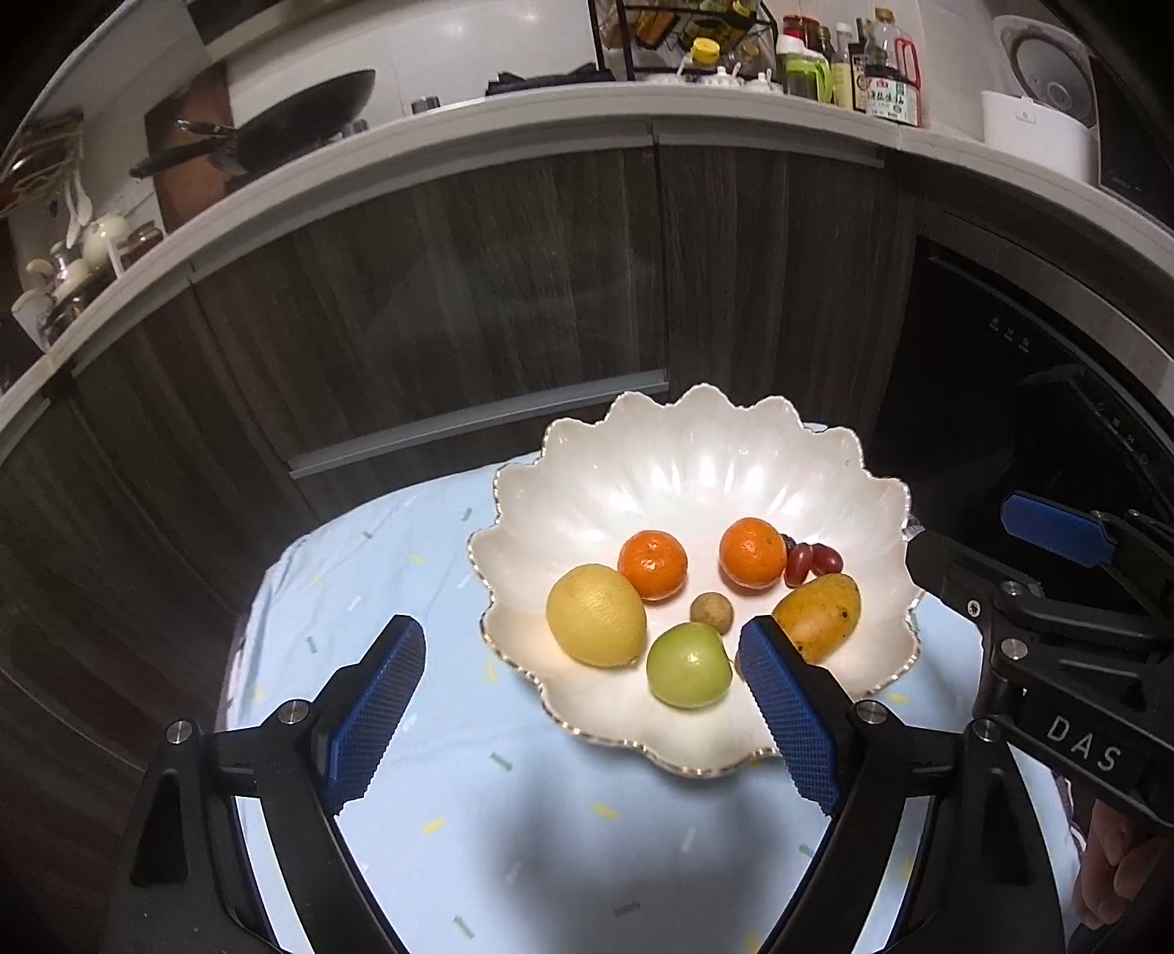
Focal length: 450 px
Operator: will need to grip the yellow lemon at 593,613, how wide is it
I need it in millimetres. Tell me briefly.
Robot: About 56 millimetres.
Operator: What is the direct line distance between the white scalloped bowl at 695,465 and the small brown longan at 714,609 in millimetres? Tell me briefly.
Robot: Estimated: 137 millimetres.
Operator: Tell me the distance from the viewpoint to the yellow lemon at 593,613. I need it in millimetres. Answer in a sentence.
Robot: It's about 240 millimetres away.
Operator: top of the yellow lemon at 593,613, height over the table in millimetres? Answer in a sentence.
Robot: It reaches 59 millimetres.
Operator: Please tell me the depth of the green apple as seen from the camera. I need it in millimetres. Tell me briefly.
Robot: About 221 millimetres.
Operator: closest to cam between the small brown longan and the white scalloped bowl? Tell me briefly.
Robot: The small brown longan, I think.
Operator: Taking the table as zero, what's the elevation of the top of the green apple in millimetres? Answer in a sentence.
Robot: It reaches 50 millimetres.
